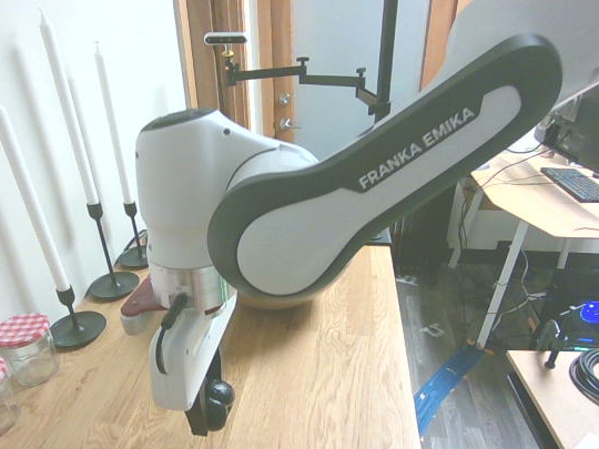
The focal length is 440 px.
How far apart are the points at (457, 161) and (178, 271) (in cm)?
24.3
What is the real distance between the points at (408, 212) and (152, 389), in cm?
26.7
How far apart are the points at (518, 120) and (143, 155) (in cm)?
27.5
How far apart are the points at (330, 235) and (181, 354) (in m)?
0.174
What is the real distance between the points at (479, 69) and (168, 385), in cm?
33.7
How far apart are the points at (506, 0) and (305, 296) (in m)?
0.242
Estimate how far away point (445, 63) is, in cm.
29.9
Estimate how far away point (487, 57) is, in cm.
27.4
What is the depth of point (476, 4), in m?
0.318
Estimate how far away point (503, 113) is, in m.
0.278
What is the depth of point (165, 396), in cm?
40.0
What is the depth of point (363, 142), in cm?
28.8
